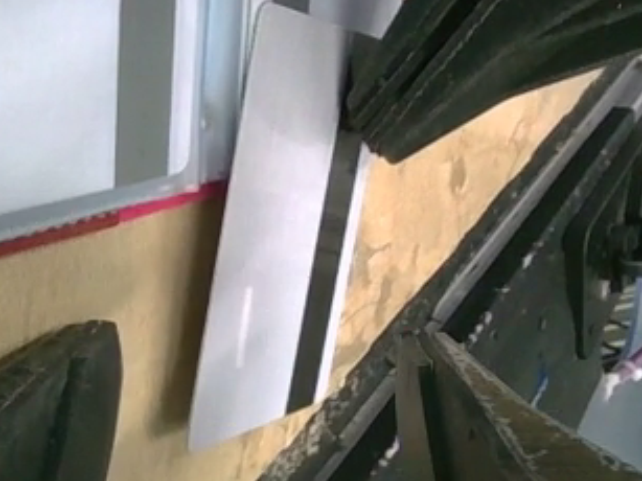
Relative to the camera, point x=463, y=327 sits at a depth of 313 millimeters.
Relative to the camera, point x=155, y=231 sits at a depth of 163 millimeters.
Relative to the camera, point x=559, y=325 sits at a depth of 403 millimeters.
Relative to the camera, point x=387, y=293 sits at a depth of 256 millimeters.
Relative to the camera, point x=80, y=331 sits at a depth of 134 millimeters.
